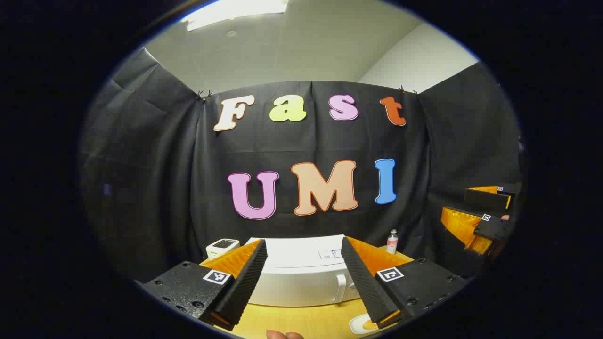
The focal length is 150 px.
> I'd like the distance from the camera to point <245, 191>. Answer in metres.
0.762
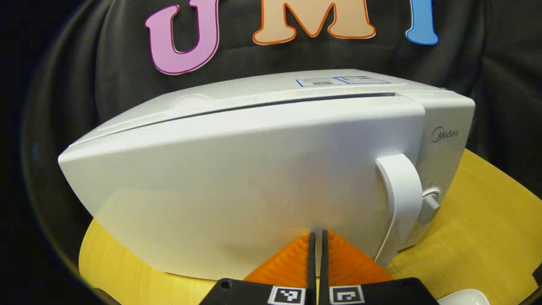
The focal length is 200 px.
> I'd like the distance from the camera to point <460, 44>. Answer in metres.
0.340
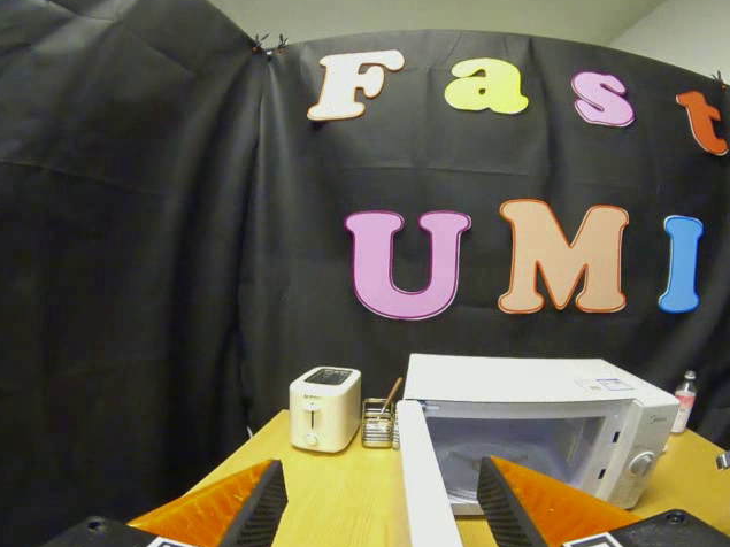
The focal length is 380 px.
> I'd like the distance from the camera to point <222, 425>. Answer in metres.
0.838
